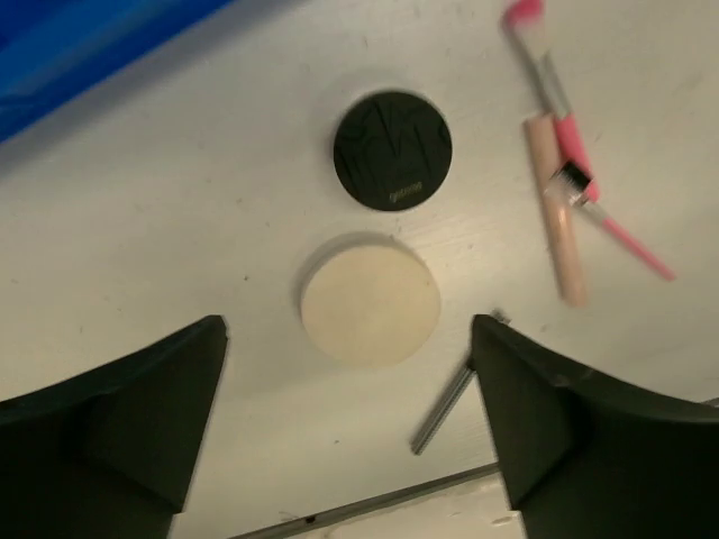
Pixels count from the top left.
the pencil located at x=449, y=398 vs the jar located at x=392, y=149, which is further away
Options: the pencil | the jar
the pencil
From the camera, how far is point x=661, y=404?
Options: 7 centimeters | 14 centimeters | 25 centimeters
7 centimeters
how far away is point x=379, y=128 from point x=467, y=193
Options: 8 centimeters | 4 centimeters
8 centimeters
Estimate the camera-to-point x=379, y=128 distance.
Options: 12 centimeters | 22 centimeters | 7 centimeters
22 centimeters
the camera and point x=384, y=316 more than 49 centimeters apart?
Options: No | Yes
No
